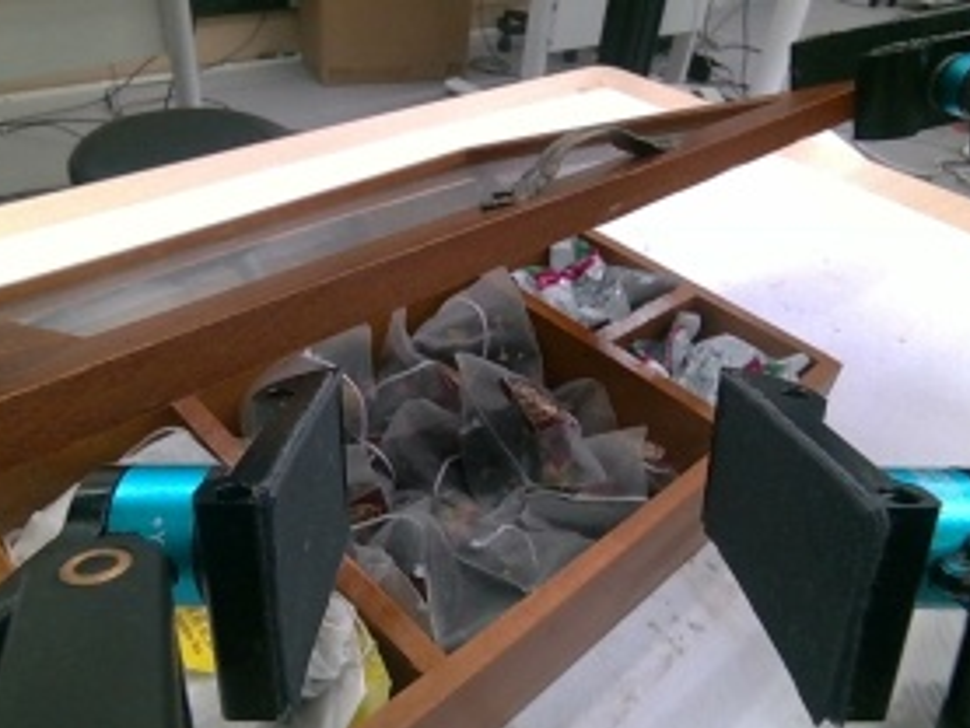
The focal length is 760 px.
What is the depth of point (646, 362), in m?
0.268
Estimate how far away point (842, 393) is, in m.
0.348
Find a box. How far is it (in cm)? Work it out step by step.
Location: (372, 40)
Endpoints: (302, 42), (467, 42)
Size in pixels = 467 - 302 = 165 px
True size ≈ 56.7 cm
Depth = focal length · true size / size in pixels = 760 · 56.7 / 165 = 261.2 cm
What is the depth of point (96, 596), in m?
0.064
